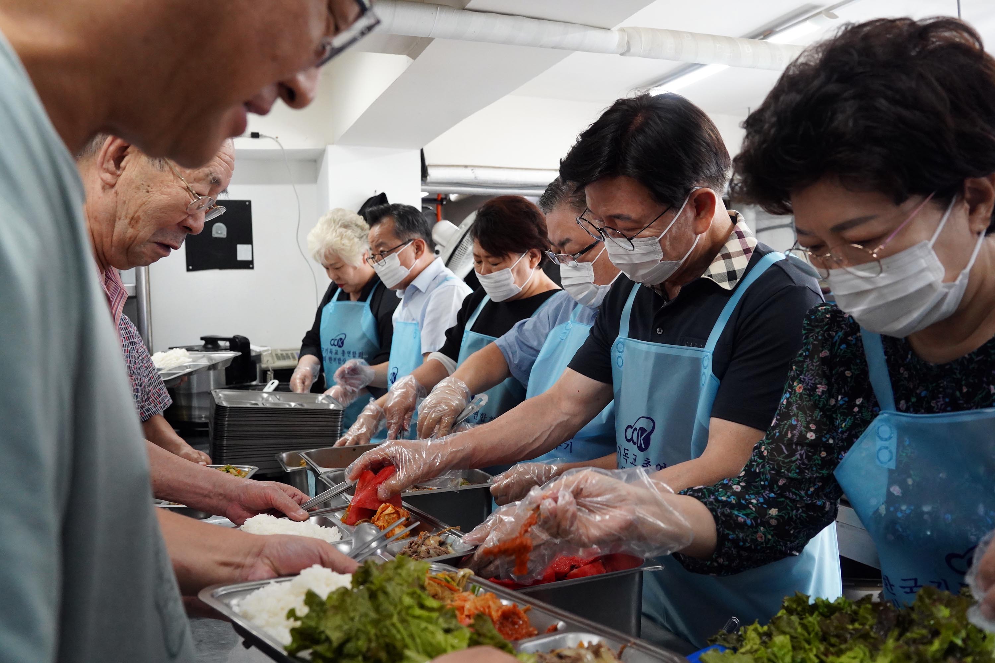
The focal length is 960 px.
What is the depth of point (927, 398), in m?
0.973
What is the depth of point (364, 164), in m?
3.664
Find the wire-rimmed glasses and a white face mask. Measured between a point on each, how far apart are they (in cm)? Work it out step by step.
Wire-rimmed glasses: pixel (853, 254), depth ≈ 95.0 cm
White face mask: pixel (902, 289), depth ≈ 92.4 cm
Difference in the image plane ≈ 5.3 cm
Depth difference = 95.0 − 92.4 = 2.6 cm
Distance = √(difference in the image plane² + depth difference²) = √(5.3² + 2.6²) = 5.9 cm
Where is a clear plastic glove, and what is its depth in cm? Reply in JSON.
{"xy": [585, 520], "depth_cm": 103.0}
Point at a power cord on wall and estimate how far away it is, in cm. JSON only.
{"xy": [298, 213], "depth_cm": 399.6}
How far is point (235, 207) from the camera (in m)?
3.891
